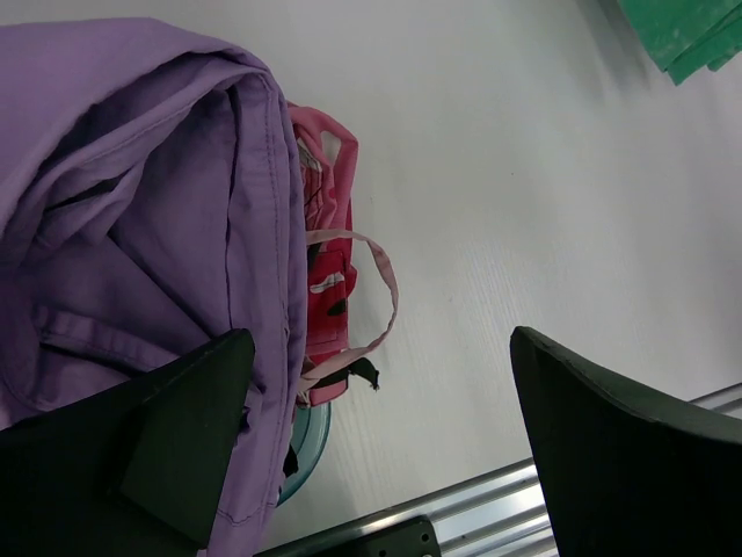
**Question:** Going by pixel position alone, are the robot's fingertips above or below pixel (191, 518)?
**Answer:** above

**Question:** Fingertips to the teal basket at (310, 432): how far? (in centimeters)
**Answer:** 19.9

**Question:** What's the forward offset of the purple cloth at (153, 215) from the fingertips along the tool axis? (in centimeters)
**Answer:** 4.7

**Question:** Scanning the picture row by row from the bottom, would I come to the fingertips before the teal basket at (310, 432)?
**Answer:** no

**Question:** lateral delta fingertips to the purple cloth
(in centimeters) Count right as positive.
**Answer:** -8.7

